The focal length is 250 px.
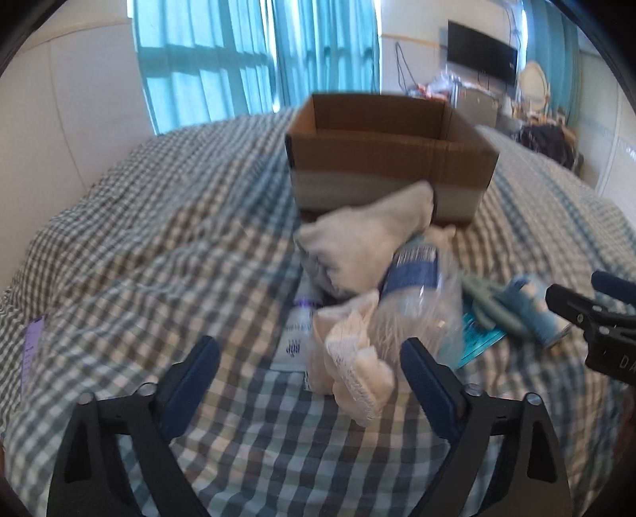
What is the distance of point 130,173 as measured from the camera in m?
0.404

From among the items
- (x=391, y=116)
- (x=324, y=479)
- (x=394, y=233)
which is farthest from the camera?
(x=391, y=116)

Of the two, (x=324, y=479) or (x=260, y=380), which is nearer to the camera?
(x=324, y=479)

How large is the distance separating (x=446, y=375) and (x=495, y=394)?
111mm

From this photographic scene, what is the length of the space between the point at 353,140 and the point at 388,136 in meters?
0.202

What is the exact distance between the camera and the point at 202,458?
11.5 centimetres

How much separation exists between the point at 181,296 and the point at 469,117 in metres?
2.074

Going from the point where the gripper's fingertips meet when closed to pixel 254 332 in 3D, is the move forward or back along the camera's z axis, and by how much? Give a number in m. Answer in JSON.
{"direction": "forward", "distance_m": 0.047}

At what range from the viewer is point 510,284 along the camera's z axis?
0.165 m

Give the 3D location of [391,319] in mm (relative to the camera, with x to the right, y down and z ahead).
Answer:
(47, 28, 132)

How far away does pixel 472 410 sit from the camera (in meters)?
0.053

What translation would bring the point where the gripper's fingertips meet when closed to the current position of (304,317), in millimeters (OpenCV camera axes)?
(-4, 1, 58)

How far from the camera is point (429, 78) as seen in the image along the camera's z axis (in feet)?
4.566

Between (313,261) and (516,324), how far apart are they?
0.182 meters

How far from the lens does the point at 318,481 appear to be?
3.87 inches

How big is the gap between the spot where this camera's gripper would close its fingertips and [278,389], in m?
0.053

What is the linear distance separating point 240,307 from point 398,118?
1.156ft

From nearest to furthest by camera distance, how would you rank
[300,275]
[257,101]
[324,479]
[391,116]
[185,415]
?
[185,415] → [324,479] → [300,275] → [391,116] → [257,101]

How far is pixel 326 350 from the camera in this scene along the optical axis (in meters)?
0.101

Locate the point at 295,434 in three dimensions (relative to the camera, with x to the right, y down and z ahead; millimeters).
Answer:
(-9, 98, 123)

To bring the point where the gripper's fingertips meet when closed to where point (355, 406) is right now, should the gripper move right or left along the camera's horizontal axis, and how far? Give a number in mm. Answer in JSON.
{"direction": "right", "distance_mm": 21}

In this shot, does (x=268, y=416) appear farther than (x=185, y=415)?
Yes

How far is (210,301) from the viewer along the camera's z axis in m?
0.190

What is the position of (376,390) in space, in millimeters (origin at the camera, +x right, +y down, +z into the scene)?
(28, 50, 91)

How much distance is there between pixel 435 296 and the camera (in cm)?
13.2

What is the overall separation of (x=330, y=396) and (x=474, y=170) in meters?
0.237

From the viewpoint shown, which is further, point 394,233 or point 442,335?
point 394,233
